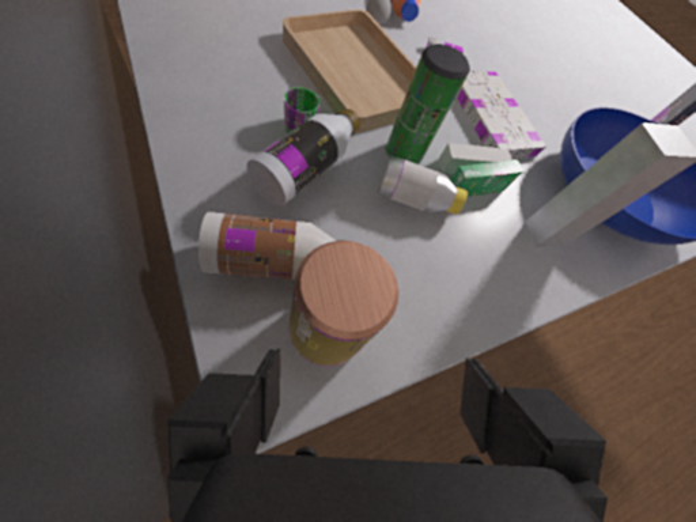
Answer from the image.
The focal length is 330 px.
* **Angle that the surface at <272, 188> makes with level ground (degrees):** 90
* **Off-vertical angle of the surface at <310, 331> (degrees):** 1
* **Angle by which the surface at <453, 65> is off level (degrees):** 2
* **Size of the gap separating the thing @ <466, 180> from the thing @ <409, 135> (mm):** 46
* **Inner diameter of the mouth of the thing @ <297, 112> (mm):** 41
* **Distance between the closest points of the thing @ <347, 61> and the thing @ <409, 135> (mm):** 27
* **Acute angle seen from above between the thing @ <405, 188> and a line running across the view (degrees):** 16
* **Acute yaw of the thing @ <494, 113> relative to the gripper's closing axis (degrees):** 72
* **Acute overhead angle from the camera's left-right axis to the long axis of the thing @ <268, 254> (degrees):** 0
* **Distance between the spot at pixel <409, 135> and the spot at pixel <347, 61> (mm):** 212
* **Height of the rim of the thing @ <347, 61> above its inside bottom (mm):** 22
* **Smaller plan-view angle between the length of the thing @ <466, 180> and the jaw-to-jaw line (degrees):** 19
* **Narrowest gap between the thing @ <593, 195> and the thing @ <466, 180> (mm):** 50
